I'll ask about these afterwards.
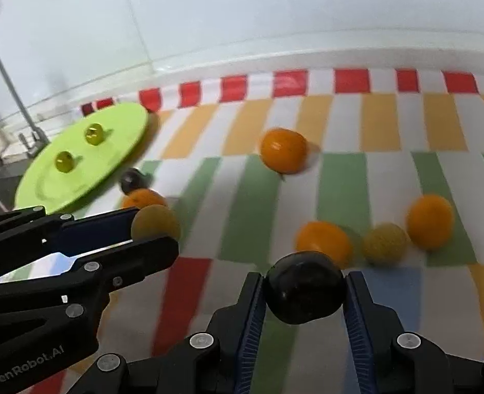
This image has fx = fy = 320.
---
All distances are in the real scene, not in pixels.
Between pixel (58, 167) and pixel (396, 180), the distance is 398 mm.
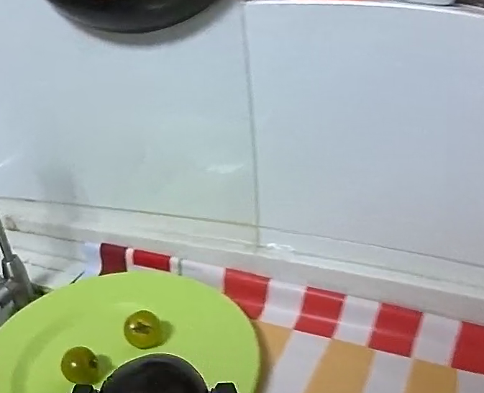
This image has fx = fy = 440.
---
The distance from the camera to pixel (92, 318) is 356 mm.
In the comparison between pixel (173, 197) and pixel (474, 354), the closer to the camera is pixel (474, 354).
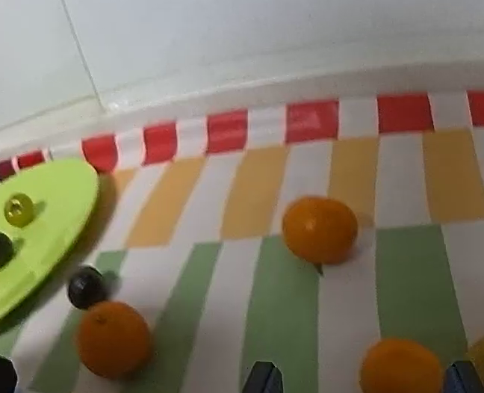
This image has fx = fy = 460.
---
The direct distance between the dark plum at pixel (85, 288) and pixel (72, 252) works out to 78 mm.
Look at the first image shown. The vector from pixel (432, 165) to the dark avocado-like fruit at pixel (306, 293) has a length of 189 mm.
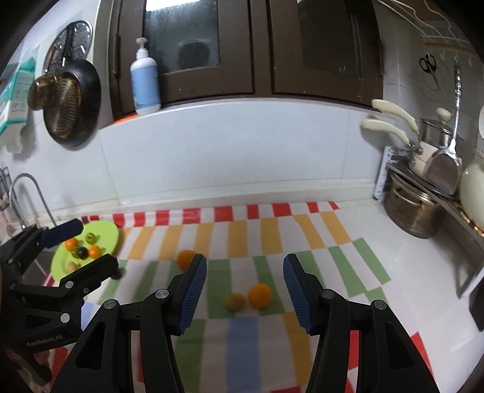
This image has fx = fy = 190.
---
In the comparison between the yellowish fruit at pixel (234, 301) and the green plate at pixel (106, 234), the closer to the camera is the yellowish fruit.
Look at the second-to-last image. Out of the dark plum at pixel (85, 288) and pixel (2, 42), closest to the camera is the dark plum at pixel (85, 288).
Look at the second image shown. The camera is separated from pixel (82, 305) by 363 mm.
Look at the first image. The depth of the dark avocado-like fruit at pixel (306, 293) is 108 mm.
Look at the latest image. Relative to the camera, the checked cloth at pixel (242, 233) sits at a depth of 378 mm.
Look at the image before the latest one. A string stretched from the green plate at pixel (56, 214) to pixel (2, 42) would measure 196 mm.
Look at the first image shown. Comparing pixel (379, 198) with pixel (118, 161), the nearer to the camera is pixel (379, 198).
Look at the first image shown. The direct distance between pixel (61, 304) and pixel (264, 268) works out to 136 mm.
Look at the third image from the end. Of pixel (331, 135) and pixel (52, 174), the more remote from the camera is pixel (52, 174).
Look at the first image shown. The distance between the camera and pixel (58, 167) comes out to 375 mm.
